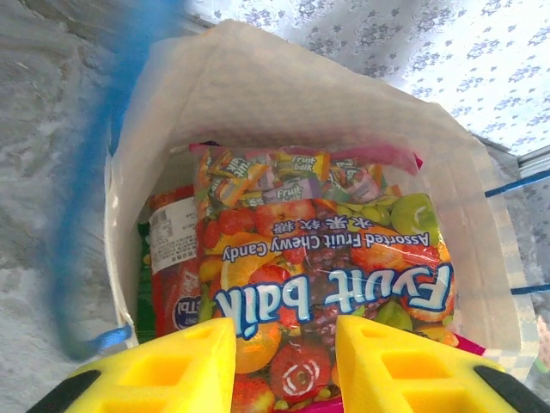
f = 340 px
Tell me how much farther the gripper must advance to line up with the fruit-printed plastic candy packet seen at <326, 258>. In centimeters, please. I'd say 12.3cm.
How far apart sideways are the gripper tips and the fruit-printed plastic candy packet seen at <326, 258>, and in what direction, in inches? 1.2in right, roughly.
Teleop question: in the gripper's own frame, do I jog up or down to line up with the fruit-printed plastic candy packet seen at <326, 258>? Move the gripper down.
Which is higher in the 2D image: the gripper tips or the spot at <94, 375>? In the 2D image, the gripper tips appear higher than the spot at <94, 375>.
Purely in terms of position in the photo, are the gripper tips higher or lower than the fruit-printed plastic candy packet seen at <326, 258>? The gripper tips are lower in the photo.
